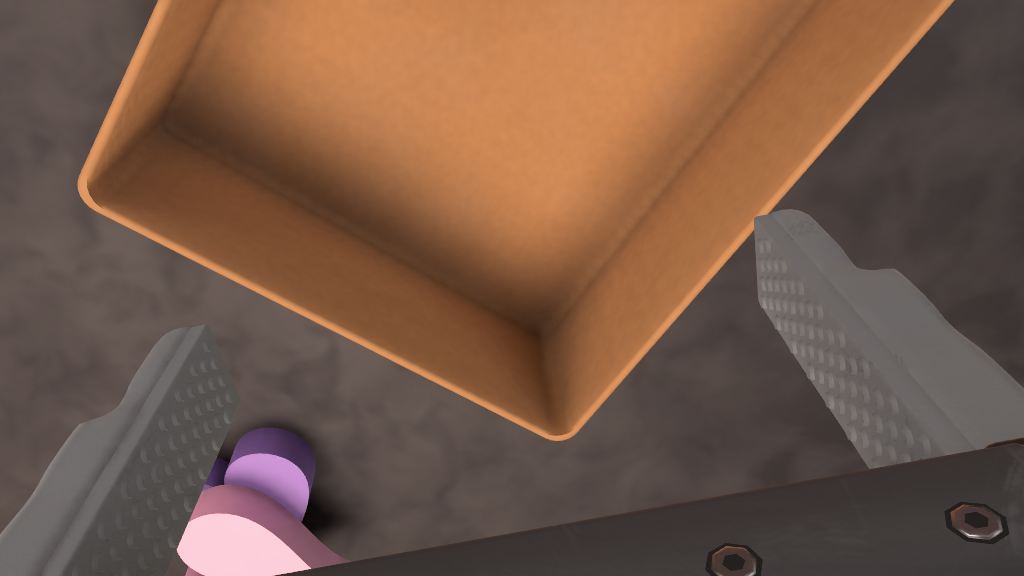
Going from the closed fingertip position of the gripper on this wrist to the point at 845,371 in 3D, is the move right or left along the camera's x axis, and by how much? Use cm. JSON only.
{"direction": "right", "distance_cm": 5.6}

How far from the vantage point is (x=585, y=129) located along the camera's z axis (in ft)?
1.22

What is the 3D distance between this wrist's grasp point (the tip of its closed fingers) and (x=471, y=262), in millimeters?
240

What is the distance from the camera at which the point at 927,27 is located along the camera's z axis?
273 mm

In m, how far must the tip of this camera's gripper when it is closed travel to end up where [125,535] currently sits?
0.08

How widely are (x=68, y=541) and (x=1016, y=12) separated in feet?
1.36

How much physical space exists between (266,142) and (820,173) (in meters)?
0.27

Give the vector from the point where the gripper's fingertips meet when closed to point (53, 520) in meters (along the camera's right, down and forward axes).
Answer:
(-0.060, 0.028, -0.051)

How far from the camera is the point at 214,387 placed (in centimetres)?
15.8

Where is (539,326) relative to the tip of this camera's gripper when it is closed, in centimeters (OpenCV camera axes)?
(2.0, 1.5, 25.8)

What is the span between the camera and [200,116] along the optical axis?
1.182 feet

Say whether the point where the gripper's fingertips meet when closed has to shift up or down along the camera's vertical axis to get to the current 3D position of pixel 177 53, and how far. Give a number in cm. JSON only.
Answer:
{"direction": "up", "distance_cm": 9.6}

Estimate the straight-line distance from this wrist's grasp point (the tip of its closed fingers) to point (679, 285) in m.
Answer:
0.18

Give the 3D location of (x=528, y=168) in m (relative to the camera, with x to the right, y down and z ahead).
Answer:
(0.008, -0.057, 0.381)

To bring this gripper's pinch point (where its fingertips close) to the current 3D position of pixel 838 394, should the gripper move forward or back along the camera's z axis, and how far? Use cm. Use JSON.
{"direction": "back", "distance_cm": 3.8}

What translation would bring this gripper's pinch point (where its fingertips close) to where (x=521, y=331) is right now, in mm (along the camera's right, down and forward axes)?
(10, 18, 248)

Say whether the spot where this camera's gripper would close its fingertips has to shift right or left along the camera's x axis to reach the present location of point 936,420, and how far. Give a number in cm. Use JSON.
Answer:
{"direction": "right", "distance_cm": 5.7}

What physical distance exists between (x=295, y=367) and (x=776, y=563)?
1.281 ft

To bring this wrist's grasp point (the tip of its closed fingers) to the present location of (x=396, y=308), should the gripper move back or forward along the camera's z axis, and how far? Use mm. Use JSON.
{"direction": "forward", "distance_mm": 191}

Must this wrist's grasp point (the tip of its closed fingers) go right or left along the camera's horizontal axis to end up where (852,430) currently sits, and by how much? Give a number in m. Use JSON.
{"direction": "right", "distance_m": 0.058}
